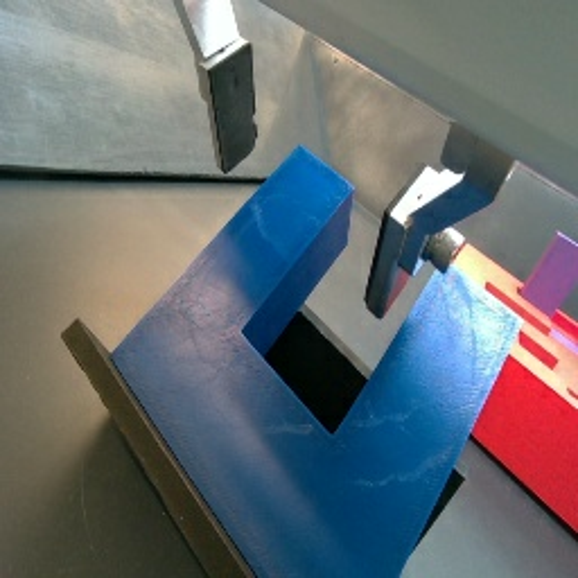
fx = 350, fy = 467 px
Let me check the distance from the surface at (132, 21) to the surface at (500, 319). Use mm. I get 329 mm.
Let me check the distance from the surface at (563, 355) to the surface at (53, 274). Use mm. I get 398 mm.
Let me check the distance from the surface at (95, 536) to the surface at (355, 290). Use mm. I get 262 mm.
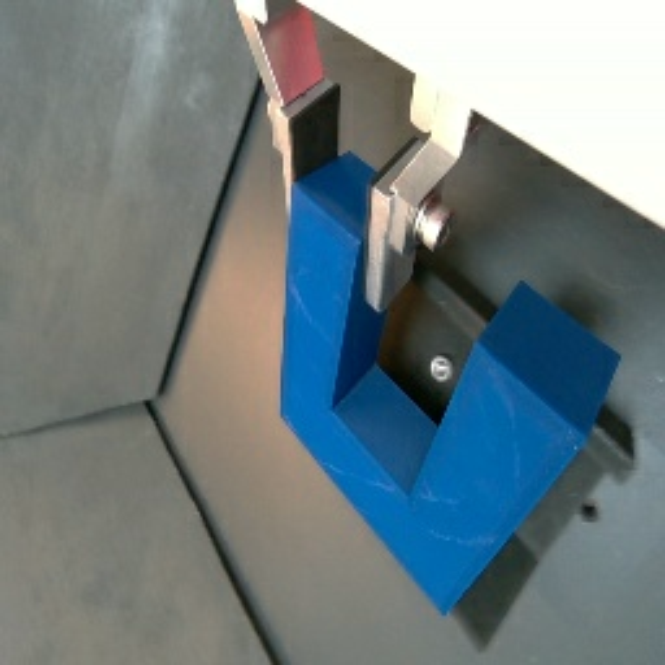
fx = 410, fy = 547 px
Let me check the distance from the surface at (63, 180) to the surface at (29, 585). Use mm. I get 238 mm.
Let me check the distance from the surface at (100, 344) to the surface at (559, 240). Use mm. I get 342 mm.
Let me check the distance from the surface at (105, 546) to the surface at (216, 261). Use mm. I get 195 mm.
